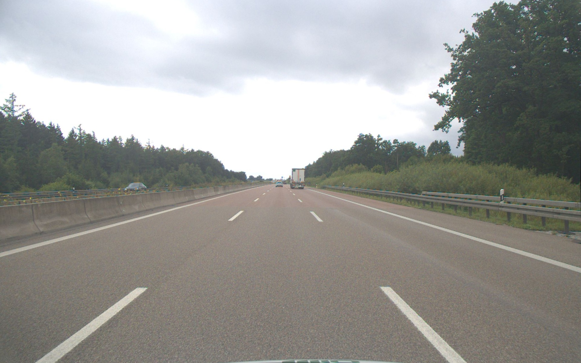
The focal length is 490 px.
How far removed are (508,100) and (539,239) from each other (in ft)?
149

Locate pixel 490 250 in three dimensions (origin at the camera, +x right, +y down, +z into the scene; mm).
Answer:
(4494, 1574, 11238)

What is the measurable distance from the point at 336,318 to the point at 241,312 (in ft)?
3.66

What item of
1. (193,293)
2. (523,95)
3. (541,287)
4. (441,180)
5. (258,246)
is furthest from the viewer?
(523,95)

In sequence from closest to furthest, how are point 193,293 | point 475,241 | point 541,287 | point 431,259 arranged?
point 193,293 < point 541,287 < point 431,259 < point 475,241

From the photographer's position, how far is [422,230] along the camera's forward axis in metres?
15.2

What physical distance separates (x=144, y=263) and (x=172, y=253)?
1.33 meters

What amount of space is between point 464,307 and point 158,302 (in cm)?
385

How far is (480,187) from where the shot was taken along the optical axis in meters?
35.8

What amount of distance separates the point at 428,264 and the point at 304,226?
7.86 metres

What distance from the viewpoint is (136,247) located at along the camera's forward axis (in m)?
11.2

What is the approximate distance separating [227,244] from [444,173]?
30270 millimetres

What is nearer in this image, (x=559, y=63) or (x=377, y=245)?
(x=377, y=245)

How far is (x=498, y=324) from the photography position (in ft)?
17.8

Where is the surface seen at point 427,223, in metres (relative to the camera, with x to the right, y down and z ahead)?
(4.97, 1.60, 18.37)

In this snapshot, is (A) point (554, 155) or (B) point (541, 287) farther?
(A) point (554, 155)

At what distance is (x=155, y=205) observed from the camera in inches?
1008

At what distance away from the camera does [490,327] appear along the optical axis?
17.2 ft

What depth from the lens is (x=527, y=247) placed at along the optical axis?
11.8 metres

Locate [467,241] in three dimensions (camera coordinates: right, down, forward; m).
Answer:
(4.56, 1.59, 12.96)

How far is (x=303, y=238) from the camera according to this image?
13312mm

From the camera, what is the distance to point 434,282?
24.7 ft
